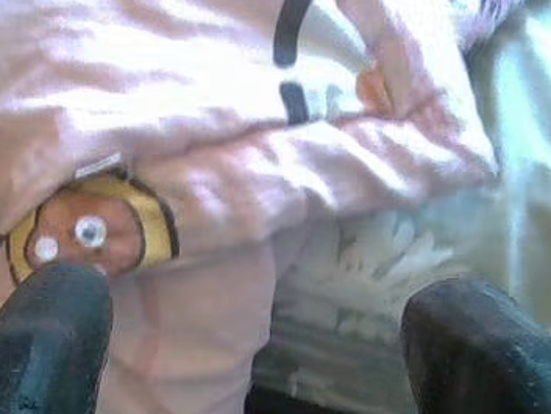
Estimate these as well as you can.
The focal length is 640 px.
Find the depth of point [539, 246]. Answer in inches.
13.3 inches
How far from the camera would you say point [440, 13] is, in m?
0.311 meters
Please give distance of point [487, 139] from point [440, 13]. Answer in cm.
6.3 centimeters
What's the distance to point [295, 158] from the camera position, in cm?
27.9 centimeters
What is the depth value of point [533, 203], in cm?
33.9 centimeters
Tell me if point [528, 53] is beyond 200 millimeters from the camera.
Yes
